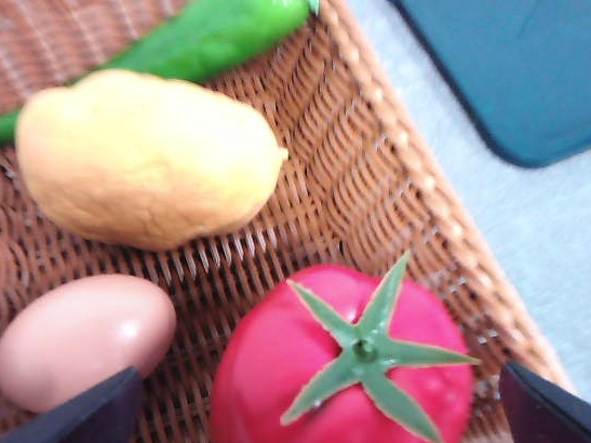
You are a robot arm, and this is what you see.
A crop window starts centred on the image; to bring it closer to the pale egg near column 82, row 340, should it slide left or right?
left
To separate the green pepper near column 205, row 38 from the pale egg near column 82, row 340 by inserting the gripper between them, on which side of the green pepper near column 205, row 38 does it enter in the image, left or right?
left
Which way, right or left, should a helper shove the yellow-orange lumpy fruit near column 147, row 157, as seen by the camera, so the gap between it and the gripper grows?
left
If the yellow-orange lumpy fruit near column 147, row 157 stays put and the tomato near column 336, row 431 is nudged so they separate, which way is the tomato near column 336, row 431 nudged, left or right, as the camera sees it?
right
To stack the green pepper near column 205, row 38 on top of the tomato near column 336, row 431, which way across the picture must the green pepper near column 205, row 38 be moved, left or right?
right
